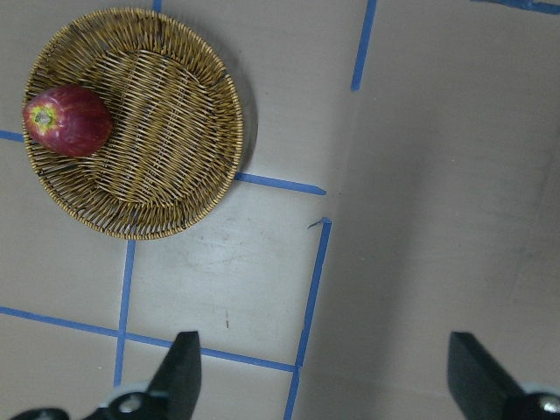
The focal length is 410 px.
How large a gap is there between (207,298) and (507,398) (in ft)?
1.457

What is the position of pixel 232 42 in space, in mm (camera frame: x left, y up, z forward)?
(57, 193, 463)

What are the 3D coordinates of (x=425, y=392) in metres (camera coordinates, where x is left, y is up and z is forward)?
(-0.185, -0.234, 0.523)

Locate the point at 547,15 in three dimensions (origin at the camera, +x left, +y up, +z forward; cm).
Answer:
(-28.8, 21.3, 43.8)

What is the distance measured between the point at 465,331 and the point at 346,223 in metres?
0.202

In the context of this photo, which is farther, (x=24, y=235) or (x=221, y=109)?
(x=24, y=235)

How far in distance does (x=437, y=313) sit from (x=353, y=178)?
0.200 meters

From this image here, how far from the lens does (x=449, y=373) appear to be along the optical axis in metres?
0.146

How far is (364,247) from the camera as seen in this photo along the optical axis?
1.625ft

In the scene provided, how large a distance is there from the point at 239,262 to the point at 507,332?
34.3cm

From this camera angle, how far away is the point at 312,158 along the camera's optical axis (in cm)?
48.0

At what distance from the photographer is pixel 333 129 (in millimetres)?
473

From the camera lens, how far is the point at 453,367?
0.142m

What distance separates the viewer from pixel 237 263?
51.0cm

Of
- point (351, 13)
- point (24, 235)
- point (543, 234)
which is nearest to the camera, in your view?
point (351, 13)

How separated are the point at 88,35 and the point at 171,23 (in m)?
0.098

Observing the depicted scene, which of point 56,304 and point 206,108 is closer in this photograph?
point 206,108

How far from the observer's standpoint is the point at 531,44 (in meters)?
0.444

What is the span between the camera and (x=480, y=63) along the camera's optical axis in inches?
17.74

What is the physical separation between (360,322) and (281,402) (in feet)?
0.501

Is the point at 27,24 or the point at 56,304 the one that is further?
the point at 56,304

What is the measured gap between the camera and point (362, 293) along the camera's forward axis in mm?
506

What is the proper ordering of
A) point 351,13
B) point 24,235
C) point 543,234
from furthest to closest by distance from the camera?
point 24,235 → point 543,234 → point 351,13
